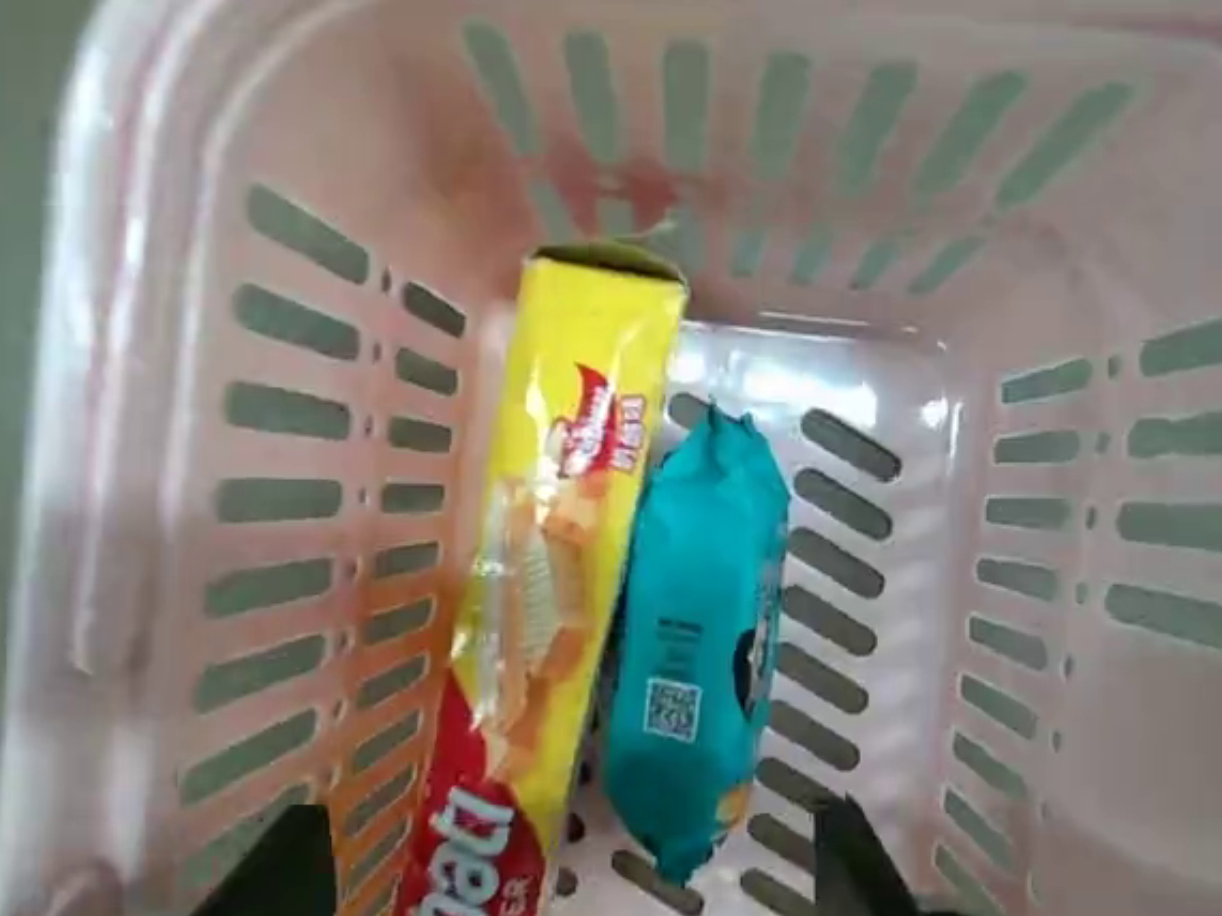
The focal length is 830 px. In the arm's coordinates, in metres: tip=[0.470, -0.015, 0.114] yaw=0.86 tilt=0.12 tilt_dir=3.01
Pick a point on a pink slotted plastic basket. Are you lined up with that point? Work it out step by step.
Pink slotted plastic basket: at (987, 240)
Spot straight below the gripper: (610, 722)
Error right in the picture ~ 0.090 m
Error up in the picture ~ 0.117 m
Picture right, in the arm's axes = (cos(yaw), sin(yaw)) = (cos(0.86), sin(0.86)) = (0.652, 0.758)
Picture up, in the arm's axes = (-sin(yaw), cos(yaw)) = (-0.758, 0.652)
Move = error right * picture right + error up * picture up = 0.090 * (0.652, 0.758) + 0.117 * (-0.758, 0.652) = (-0.030, 0.145) m
Goal = tip + move = (0.470, -0.015) + (-0.030, 0.145) = (0.440, 0.130) m
Length of the move = sqrt((-0.030)**2 + 0.145**2) = 0.148 m
Lined up (within 0.02 m)? 0.148 >= 0.02, so no
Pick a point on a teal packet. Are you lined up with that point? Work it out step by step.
Teal packet: at (711, 536)
Spot straight below the gripper: (610, 722)
Error right in the picture ~ 0.026 m
Error up in the picture ~ 0.049 m
Picture right, in the arm's axes = (cos(yaw), sin(yaw)) = (cos(0.86), sin(0.86)) = (0.652, 0.758)
Picture up, in the arm's axes = (-sin(yaw), cos(yaw)) = (-0.758, 0.652)
Move = error right * picture right + error up * picture up = 0.026 * (0.652, 0.758) + 0.049 * (-0.758, 0.652) = (-0.020, 0.052) m
Goal = tip + move = (0.470, -0.015) + (-0.020, 0.052) = (0.450, 0.037) m
Length of the move = sqrt((-0.020)**2 + 0.052**2) = 0.056 m
Lined up (within 0.02 m)? 0.056 >= 0.02, so no
